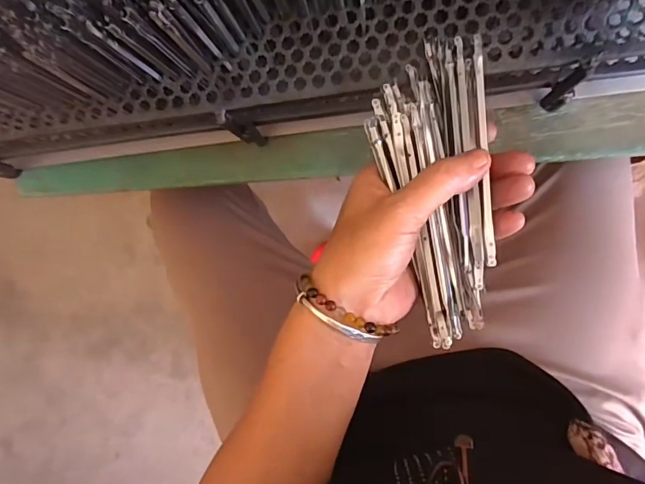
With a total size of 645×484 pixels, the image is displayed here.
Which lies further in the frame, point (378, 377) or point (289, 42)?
point (378, 377)

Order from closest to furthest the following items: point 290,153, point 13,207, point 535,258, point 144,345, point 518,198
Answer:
1. point 518,198
2. point 290,153
3. point 535,258
4. point 144,345
5. point 13,207

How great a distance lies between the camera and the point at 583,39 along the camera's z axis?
25.2cm

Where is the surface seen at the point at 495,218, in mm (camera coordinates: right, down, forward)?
(95, -13, 242)

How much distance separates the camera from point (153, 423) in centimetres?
103.5

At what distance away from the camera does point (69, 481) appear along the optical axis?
42.39 inches

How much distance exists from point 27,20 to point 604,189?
1.533 feet

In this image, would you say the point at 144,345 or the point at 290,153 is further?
the point at 144,345

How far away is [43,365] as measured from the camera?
109.2 cm

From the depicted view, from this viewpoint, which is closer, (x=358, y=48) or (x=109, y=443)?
(x=358, y=48)

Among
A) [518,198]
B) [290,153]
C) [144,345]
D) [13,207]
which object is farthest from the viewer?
[13,207]

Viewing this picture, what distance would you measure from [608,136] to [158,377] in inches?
39.00

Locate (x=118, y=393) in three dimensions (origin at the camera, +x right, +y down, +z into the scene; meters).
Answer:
(-0.477, 0.354, 1.029)

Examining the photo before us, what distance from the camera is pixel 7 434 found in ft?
3.581

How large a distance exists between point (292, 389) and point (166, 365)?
2.822 ft

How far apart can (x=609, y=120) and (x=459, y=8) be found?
0.521 ft

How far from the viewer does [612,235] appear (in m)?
0.411

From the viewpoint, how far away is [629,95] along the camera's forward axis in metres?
0.329

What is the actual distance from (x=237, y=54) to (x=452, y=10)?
13.5 centimetres

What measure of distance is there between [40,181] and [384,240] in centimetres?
34.5

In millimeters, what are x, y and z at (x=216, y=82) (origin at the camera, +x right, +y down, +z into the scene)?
(-69, -104, 287)

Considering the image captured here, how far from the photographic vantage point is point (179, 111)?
0.956 ft

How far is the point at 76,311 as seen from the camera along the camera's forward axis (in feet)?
3.599
